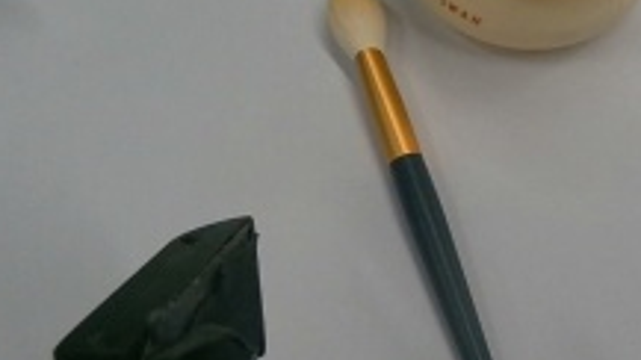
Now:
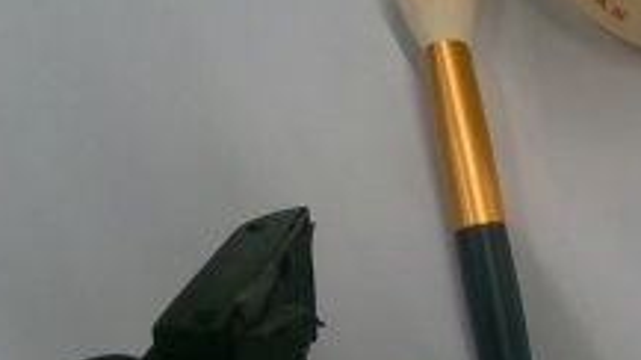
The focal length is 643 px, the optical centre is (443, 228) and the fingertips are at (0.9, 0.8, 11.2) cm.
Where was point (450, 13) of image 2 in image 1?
[369, 33]
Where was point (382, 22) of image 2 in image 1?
[323, 52]
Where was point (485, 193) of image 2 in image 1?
[406, 138]
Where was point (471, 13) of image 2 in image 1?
[383, 36]
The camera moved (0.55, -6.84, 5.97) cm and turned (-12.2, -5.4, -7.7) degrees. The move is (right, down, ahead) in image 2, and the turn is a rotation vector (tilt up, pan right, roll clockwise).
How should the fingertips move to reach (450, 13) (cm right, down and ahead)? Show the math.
Same point in image 1: (369, 33)
Lens distortion: small
Without the rotation = (369, 33) rotated by (12.2, 5.4, 7.7) degrees = (465, -133)
Disparity in y = -133 − 13 = -146 px
Pixels from centre = -133 − 228 = -361 px
Depth = (focal length × move down − pixels from centre × move ahead) / disparity = (643 × (-6.84) − (-361) × 5.97) / (-146) = (-4398.12 − (-2155.17)) / (-146) = -2242.95 / (-146) = 15.4 cm
Right of the camera = (x − centre x) × depth / focal length = (450 − 443) × 15.4 / 643 = 0.2 cm
Down from the camera = (y − centre y) × depth / focal length = (13 − 228) × 15.4 / 643 = -5.1 cm
From the fingertips = (right, down, depth) − fingertips = (0.2, -5.1, 15.4) − (0.9, 0.8, 11.2) = (-0.7, -5.9, 4.2) cm
Would closing now pinch that exact spot? no
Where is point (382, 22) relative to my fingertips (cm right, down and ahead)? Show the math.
Same point in image 1: (323, 52)
Lens distortion: small
Without the rotation = (323, 52) rotated by (12.2, 5.4, 7.7) degrees = (413, -115)
Disparity in y = -115 − 22 = -137 px
Pixels from centre = -115 − 228 = -343 px
Depth = (focal length × move down − pixels from centre × move ahead) / disparity = (643 × (-6.84) − (-343) × 5.97) / (-137) = (-4398.12 − (-2047.71)) / (-137) = -2350.41 / (-137) = 17.2 cm
Right of the camera = (x − centre x) × depth / focal length = (382 − 443) × 17.2 / 643 = -1.6 cm
Down from the camera = (y − centre y) × depth / focal length = (22 − 228) × 17.2 / 643 = -5.5 cm
From the fingertips = (right, down, depth) − fingertips = (-1.6, -5.5, 17.2) − (0.9, 0.8, 11.2) = (-2.5, -6.3, 6.0) cm
Would closing now pinch that exact spot? no
